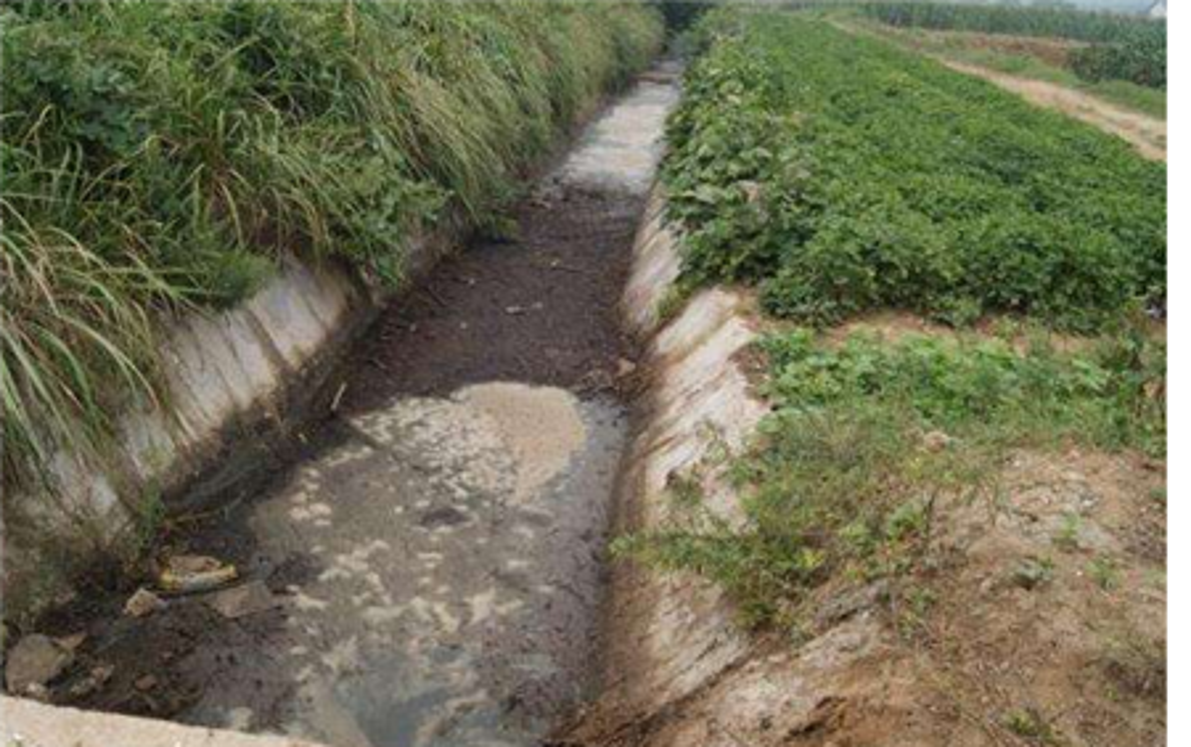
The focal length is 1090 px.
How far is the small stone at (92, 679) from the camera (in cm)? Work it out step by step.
Edge pixels: (76, 697), (111, 665)
Actual span ≈ 16.5 cm
Apparent span = √((111 - 76)² + (697 - 665)²) = 47 px
Depth = focal length · actual span / apparent span = 1090 · 16.5 / 47 = 382.7 cm
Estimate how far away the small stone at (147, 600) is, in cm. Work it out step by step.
Edge pixels: (123, 611), (158, 594)
Actual span ≈ 15.1 cm
Apparent span = √((158 - 123)² + (611 - 594)²) = 39 px
Depth = focal length · actual span / apparent span = 1090 · 15.1 / 39 = 422.0 cm
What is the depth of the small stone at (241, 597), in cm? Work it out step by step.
Edge pixels: (213, 609), (271, 591)
Actual span ≈ 24.3 cm
Apparent span = √((271 - 213)² + (609 - 591)²) = 61 px
Depth = focal length · actual span / apparent span = 1090 · 24.3 / 61 = 434.2 cm
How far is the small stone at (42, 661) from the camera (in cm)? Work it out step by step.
Edge pixels: (6, 660), (72, 660)
Actual span ≈ 23.0 cm
Apparent span = 72 - 6 = 66 px
Depth = focal length · actual span / apparent span = 1090 · 23.0 / 66 = 379.8 cm
